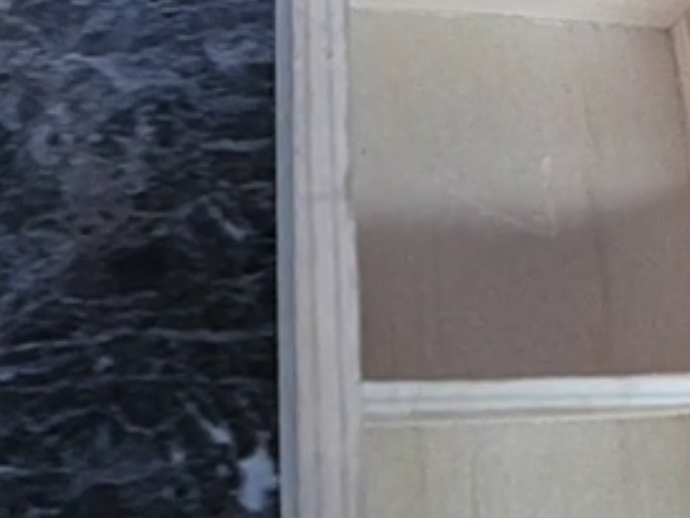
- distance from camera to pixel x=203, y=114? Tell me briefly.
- I'd say 16.5 cm.
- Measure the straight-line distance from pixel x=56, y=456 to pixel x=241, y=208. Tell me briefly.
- Just about 5.7 cm.
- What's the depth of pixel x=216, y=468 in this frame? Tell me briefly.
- Its depth is about 15.1 cm.
